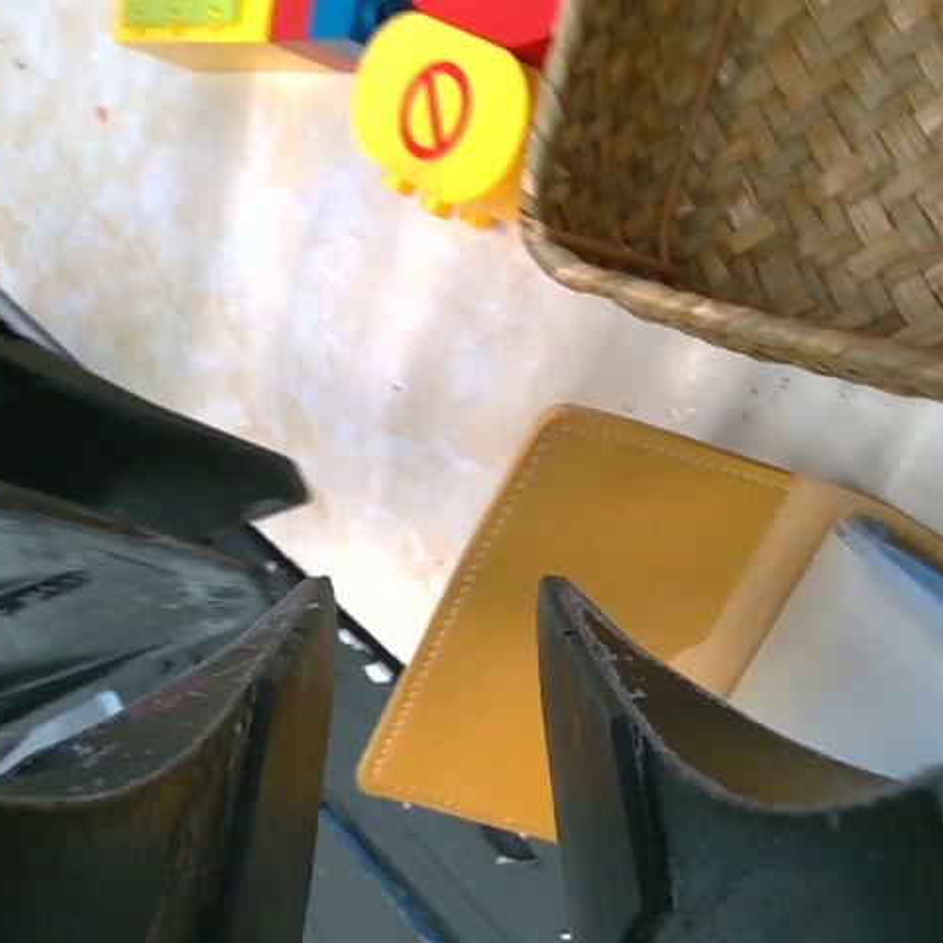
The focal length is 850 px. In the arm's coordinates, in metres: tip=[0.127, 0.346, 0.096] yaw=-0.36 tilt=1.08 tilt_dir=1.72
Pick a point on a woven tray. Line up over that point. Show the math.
Woven tray: at (942, 197)
Where the gripper would land: (665, 565)
Offset right in the picture ≈ 0.063 m
Offset up in the picture ≈ 0.077 m
Picture right, in the arm's axes = (cos(yaw), sin(yaw)) = (cos(-0.36), sin(-0.36)) = (0.936, -0.352)
Picture up, in the arm's axes = (-sin(yaw), cos(yaw)) = (0.352, 0.936)
Move = offset right · picture right + offset up · picture up = 0.063 · (0.936, -0.352) + 0.077 · (0.352, 0.936) = (0.086, 0.050) m
New position = tip + move = (0.127, 0.346) + (0.086, 0.050) = (0.213, 0.396) m
Length of the move = √(0.086² + 0.050²) = 0.099 m
Lined up already (within 0.02 m)? 0.099 ≥ 0.02, so no
